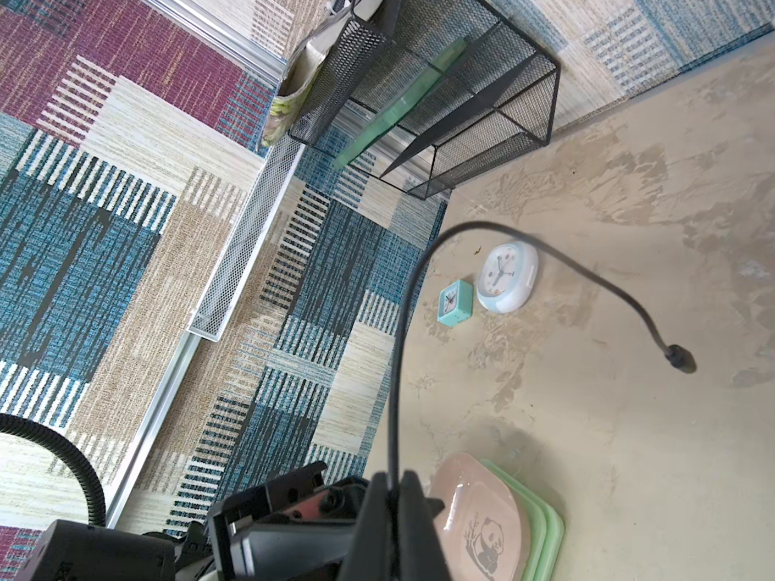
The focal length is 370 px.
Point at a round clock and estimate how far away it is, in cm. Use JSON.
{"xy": [508, 275], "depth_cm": 55.0}
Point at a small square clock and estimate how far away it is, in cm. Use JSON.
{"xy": [456, 296], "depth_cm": 65.3}
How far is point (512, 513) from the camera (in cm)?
37.0
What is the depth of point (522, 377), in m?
0.499
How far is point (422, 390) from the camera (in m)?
0.688
